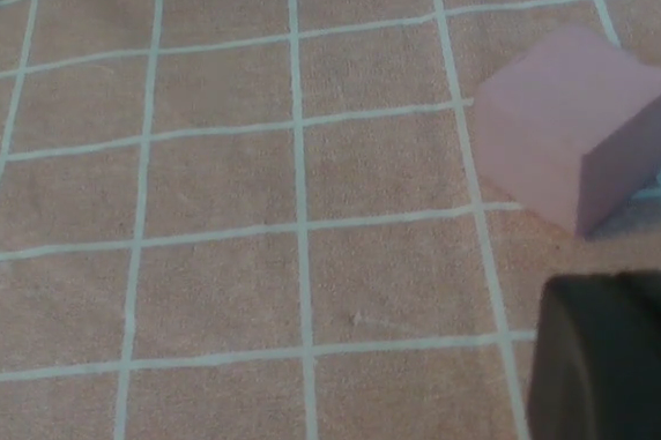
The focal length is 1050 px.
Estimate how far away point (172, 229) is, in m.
0.299
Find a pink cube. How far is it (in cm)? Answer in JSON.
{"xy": [579, 105], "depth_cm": 25.2}
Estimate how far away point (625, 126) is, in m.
0.246
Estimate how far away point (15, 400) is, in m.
0.271
